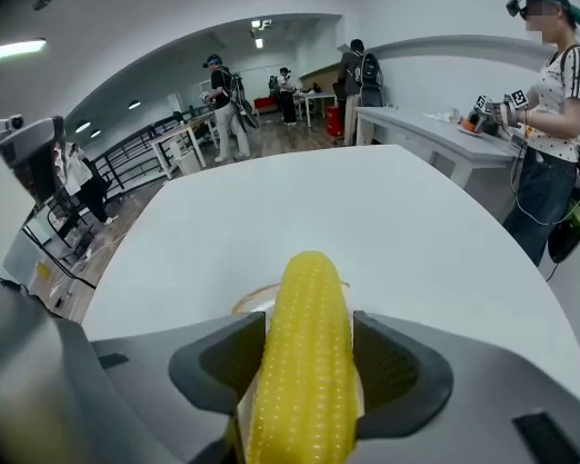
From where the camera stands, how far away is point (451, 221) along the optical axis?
167 mm

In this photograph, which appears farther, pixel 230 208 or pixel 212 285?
pixel 230 208

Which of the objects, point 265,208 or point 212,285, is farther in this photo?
point 265,208

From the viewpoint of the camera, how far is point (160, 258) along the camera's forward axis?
0.205m

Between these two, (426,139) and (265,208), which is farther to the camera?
(426,139)

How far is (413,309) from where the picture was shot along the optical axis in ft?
0.378

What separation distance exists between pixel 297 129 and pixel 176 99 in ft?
19.328

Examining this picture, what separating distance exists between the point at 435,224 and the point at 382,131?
258.6 centimetres

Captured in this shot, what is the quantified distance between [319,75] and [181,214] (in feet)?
17.575

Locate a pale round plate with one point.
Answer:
(249, 303)

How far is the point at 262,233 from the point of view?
0.683 feet

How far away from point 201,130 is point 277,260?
13.043 feet

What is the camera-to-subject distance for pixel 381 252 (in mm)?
163

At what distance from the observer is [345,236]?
7.32 inches

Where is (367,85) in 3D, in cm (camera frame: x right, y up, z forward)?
(84.1, 169.3, 142.1)

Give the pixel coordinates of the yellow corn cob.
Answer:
(302, 379)

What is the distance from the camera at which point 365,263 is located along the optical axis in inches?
6.23

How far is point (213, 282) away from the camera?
17.0 cm

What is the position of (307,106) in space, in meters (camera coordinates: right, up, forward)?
(0.327, 2.810, 3.214)
